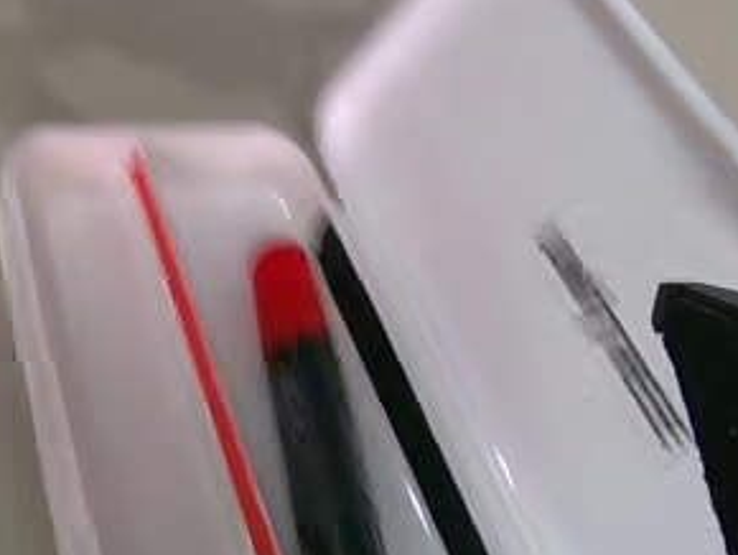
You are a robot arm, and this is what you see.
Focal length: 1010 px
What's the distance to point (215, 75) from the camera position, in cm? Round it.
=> Around 31cm.
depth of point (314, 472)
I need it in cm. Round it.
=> Around 23cm.
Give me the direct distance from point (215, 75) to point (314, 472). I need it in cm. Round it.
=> Around 14cm.
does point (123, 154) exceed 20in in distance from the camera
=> No.
